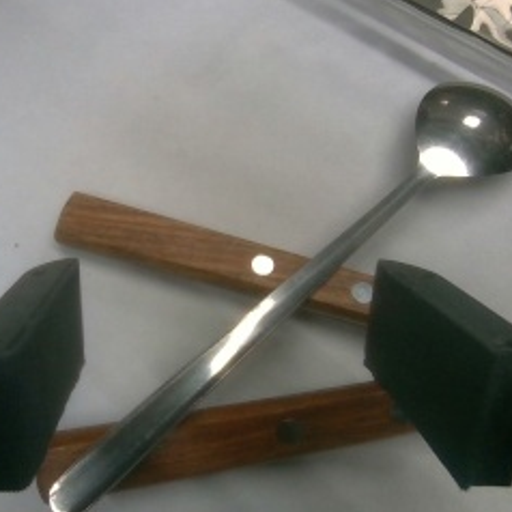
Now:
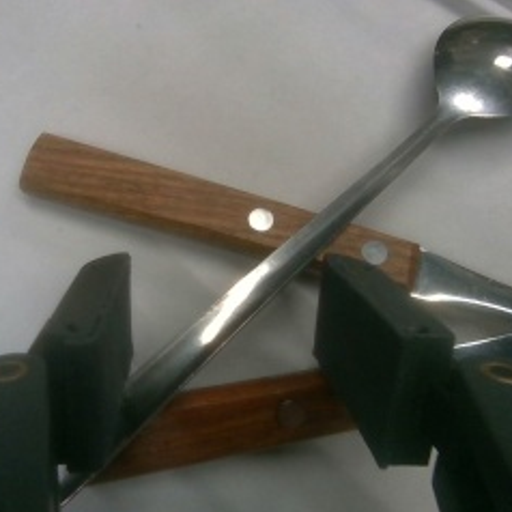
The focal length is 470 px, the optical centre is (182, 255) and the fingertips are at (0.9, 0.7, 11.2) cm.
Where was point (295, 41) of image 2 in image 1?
[292, 108]
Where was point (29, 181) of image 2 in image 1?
[62, 233]
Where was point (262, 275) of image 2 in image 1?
[263, 312]
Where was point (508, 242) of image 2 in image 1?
[488, 282]
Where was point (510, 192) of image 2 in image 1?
[488, 238]
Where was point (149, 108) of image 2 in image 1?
[165, 169]
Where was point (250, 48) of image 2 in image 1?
[253, 115]
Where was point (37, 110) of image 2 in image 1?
[69, 172]
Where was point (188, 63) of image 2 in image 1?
[199, 129]
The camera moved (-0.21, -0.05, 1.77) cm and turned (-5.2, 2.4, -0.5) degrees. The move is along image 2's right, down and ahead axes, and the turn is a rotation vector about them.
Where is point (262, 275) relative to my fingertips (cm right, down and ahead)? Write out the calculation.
Same point in image 1: (263, 312)
Lens distortion: small
Corrected for the turn = (263, 312) rotated by (5.2, -2.4, 0.5) degrees = (242, 269)
Shift in x = 242 - 262 = -20 px
Pixels from centre = 242 - 182 = 60 px
Depth = (focal length × move right - pixels from centre × move ahead) / shift = (470 × (-0.21) - 60 × 1.77) / (-20) = (-98.7 - 106.2) / (-20) = -204.9 / (-20) = 10.2 cm
Right of the camera = (x - centre x) × depth / focal length = (262 - 182) × 10.2 / 470 = 1.7 cm
Down from the camera = (y - centre y) × depth / focal length = (275 - 255) × 10.2 / 470 = 0.4 cm
From the fingertips = (right, down, depth) - fingertips = (1.7, 0.4, 10.2) - (0.9, 0.7, 11.2) = (0.8, -0.3, -1.0) cm
Is that point where the fingertips would close? yes
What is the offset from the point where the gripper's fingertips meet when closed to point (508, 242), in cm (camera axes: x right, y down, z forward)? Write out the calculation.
Same point in image 1: (488, 282)
Lens distortion: small
Corrected for the turn = (488, 282) rotated by (5.2, -2.4, 0.5) degrees = (460, 242)
Shift in x = 460 - 508 = -48 px
Pixels from centre = 460 - 182 = 278 px
Depth = (focal length × move right - pixels from centre × move ahead) / shift = (470 × (-0.21) - 278 × 1.77) / (-48) = (-98.7 - 492.06) / (-48) = -590.76 / (-48) = 12.3 cm
Right of the camera ≈ 8.7 cm
Down from the camera ≈ -0.4 cm
From the fingertips = (right, down, depth) - fingertips = (8.7, -0.4, 12.3) - (0.9, 0.7, 11.2) = (7.8, -1.1, 1.1) cm
Is that point where the fingertips would close? no
